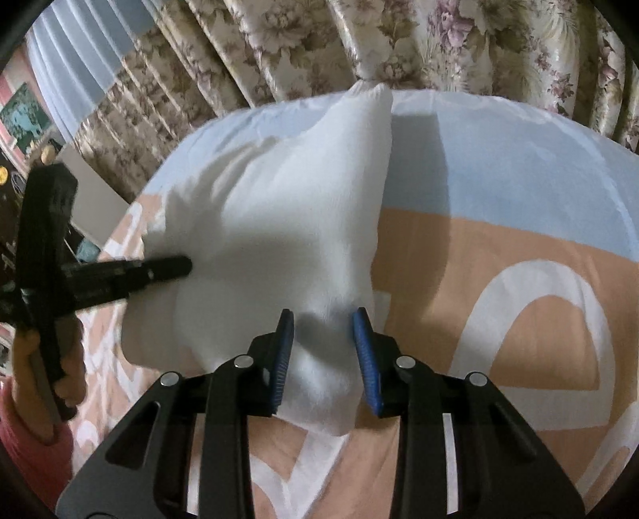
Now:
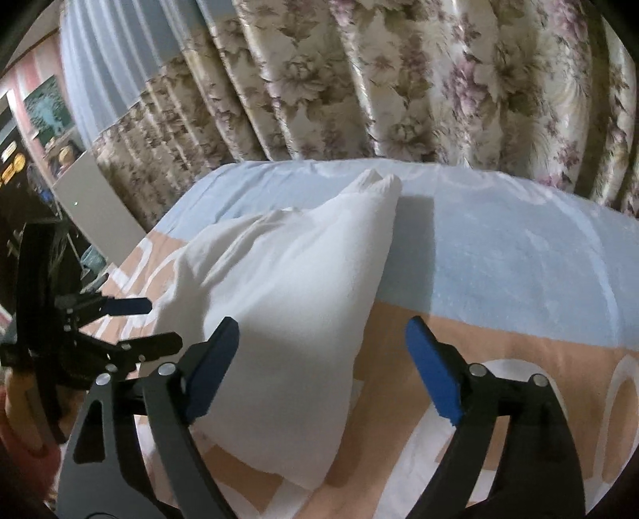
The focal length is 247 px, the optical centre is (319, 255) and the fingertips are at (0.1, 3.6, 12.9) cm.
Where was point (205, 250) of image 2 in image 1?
[195, 180]
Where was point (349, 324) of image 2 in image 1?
[359, 224]
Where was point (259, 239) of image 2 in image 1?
[252, 163]
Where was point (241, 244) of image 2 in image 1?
[233, 171]
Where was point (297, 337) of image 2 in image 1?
[303, 240]
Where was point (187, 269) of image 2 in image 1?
[177, 200]
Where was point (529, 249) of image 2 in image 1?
[537, 160]
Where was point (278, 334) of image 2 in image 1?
[284, 238]
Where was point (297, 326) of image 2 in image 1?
[301, 230]
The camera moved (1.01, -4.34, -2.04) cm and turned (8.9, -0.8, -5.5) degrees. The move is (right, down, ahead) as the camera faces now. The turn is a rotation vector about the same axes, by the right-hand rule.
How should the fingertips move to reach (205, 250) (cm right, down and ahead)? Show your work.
Same point in image 1: (195, 180)
Lens distortion: too large to triangulate
Depth ≈ 24.1 cm
Right of the camera ≈ -12.0 cm
Down from the camera ≈ -0.5 cm
From the fingertips = (right, down, depth) - fingertips = (-12.0, -0.5, 24.1) - (0.1, 3.6, 12.9) = (-12.1, -4.1, 11.2) cm
Between the fingers? no
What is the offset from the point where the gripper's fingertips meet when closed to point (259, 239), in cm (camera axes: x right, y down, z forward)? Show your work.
Same point in image 1: (252, 163)
Lens distortion: too large to triangulate
Depth ≈ 26.1 cm
Right of the camera ≈ -6.5 cm
Down from the camera ≈ -1.7 cm
From the fingertips = (right, down, depth) - fingertips = (-6.5, -1.7, 26.1) - (0.1, 3.6, 12.9) = (-6.6, -5.3, 13.2) cm
Between the fingers? no
